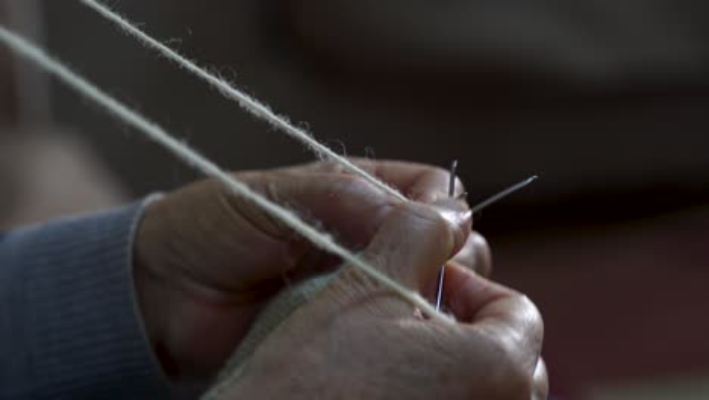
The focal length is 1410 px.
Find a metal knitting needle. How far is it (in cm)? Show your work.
Pixel: (443, 268)
Edges: (437, 309), (455, 159)
Span in pixels = √((455 − 437)² + (309 − 159)²) = 151 px
Physical span ≈ 5.4 cm
Distance from the camera = focal length × physical span / span in pixels = 1410 × 5.4 / 151 = 50.4 cm
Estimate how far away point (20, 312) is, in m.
0.57
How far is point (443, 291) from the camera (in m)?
0.50
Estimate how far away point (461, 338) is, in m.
0.43
